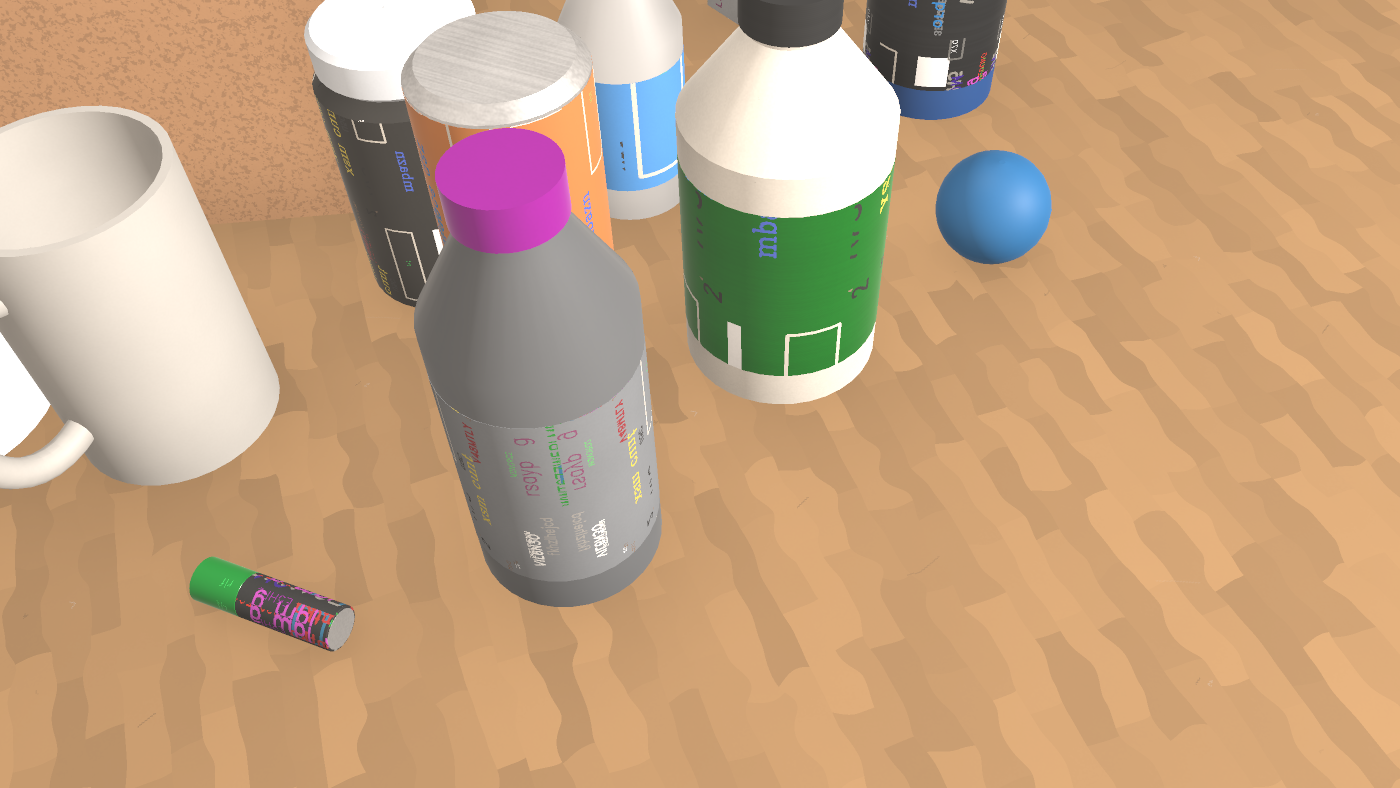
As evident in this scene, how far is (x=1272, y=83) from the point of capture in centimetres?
52.8

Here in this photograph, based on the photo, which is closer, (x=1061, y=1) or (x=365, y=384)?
(x=365, y=384)

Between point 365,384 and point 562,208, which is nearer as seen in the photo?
point 562,208

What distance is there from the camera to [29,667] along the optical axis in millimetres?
354

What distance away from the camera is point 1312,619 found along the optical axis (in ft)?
1.154

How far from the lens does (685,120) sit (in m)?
0.352

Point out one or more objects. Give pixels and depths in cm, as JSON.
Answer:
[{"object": "battery", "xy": [272, 603], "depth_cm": 35.0}]

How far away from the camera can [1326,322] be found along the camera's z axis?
431 millimetres

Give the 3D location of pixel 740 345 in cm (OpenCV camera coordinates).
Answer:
(1.4, -1.6, 39.5)

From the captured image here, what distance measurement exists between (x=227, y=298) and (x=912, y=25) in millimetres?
290

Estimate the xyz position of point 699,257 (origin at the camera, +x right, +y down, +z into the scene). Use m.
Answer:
(0.000, -0.044, 0.380)

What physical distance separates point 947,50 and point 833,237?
0.176 metres

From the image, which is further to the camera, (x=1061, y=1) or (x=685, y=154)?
(x=1061, y=1)

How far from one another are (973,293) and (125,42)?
0.323 m

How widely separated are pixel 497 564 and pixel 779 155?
0.149 m

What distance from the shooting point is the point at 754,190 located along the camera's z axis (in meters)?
0.343

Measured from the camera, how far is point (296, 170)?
0.469 meters

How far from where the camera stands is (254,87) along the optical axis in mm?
439
